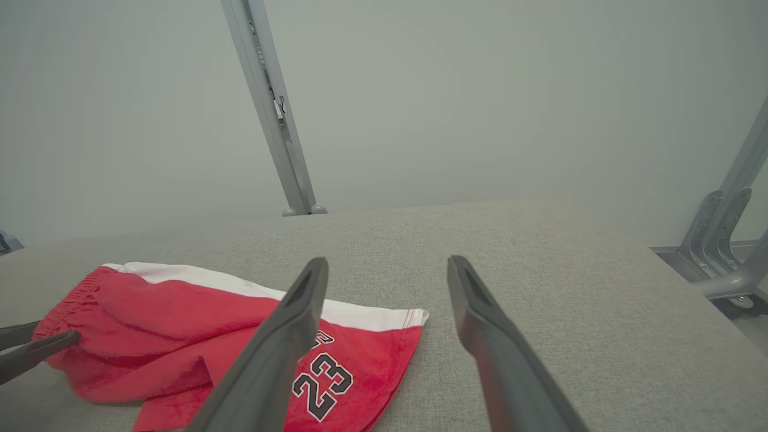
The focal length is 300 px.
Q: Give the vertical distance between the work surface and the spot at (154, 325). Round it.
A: It's 0.04 m up.
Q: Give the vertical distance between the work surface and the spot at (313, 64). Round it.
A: Its height is 0.20 m.
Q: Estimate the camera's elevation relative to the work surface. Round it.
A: It's 0.20 m up.
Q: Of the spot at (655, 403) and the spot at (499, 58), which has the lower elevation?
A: It's the spot at (655, 403).
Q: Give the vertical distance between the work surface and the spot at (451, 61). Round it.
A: Its height is 0.18 m.
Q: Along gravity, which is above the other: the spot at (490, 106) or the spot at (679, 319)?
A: The spot at (490, 106) is higher.
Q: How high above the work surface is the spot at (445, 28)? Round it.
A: It's 0.23 m up.
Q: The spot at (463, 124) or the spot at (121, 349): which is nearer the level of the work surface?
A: The spot at (121, 349) is lower.
